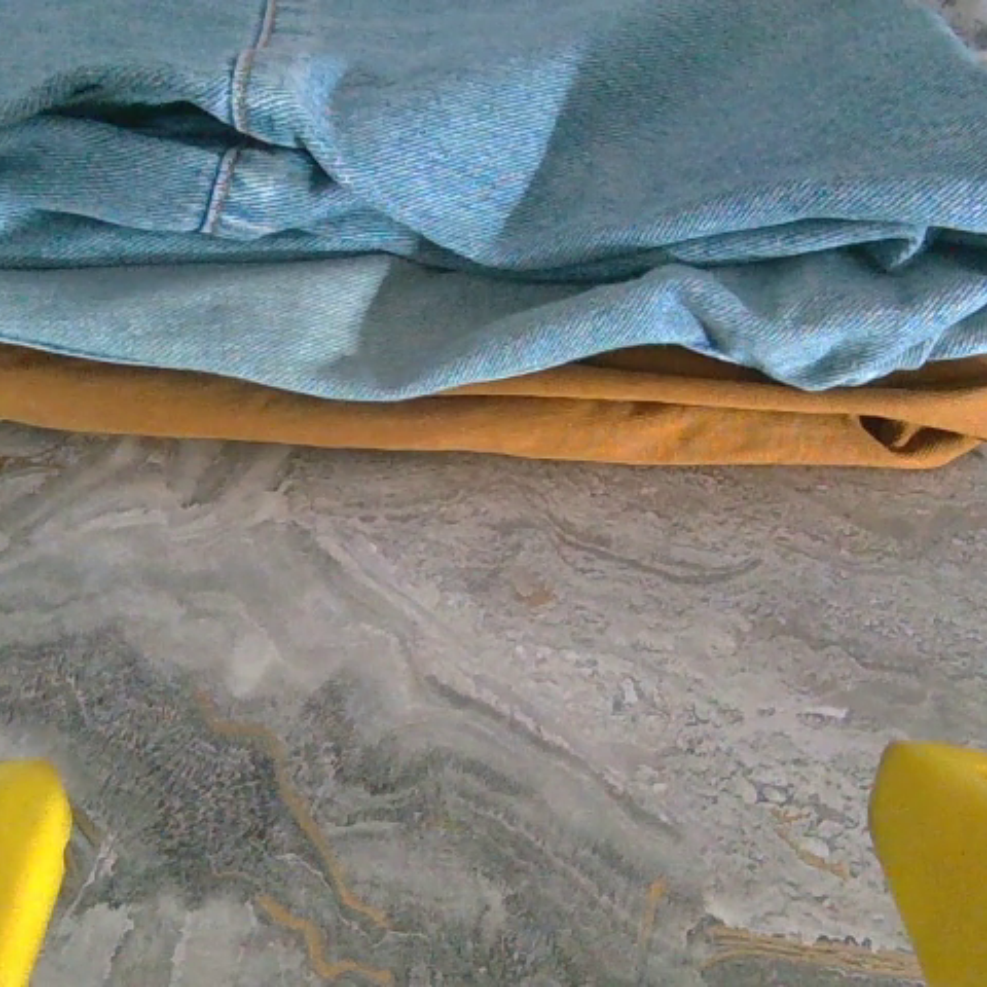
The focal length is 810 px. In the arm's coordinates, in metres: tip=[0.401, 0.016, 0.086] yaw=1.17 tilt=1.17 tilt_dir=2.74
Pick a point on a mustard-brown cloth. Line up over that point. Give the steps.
Mustard-brown cloth: at (401, 412)
Where the gripper would land: (461, 938)
Gap right in the image ≈ -0.014 m
Gap up in the image ≈ 0.112 m
Image right, in the arm's axes = (cos(yaw), sin(yaw)) = (cos(1.17), sin(1.17)) = (0.390, 0.921)
Image up, in the arm's axes = (-sin(yaw), cos(yaw)) = (-0.921, 0.390)
Move = gap right × image right + gap up × image up = -0.014 × (0.390, 0.921) + 0.112 × (-0.921, 0.390) = (-0.109, 0.031) m
Goal = tip + move = (0.401, 0.016) + (-0.109, 0.031) = (0.292, 0.047) m
Distance to move = √((-0.109)² + 0.031²) = 0.113 m
Lined up to begin with (within 0.02 m)? 0.113 ≥ 0.02, so no
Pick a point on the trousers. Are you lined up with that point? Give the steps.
Trousers: at (461, 184)
Where the gripper would land: (461, 938)
Gap right in the image ≈ 0.001 m
Gap up in the image ≈ 0.136 m
Image right, in the arm's axes = (cos(yaw), sin(yaw)) = (cos(1.17), sin(1.17)) = (0.390, 0.921)
Image up, in the arm's axes = (-sin(yaw), cos(yaw)) = (-0.921, 0.390)
Move = gap right × image right + gap up × image up = 0.001 × (0.390, 0.921) + 0.136 × (-0.921, 0.390) = (-0.125, 0.054) m
Goal = tip + move = (0.401, 0.016) + (-0.125, 0.054) = (0.276, 0.070) m
Distance to move = √((-0.125)² + 0.054²) = 0.136 m
Lined up (within 0.02 m)? 0.136 ≥ 0.02, so no
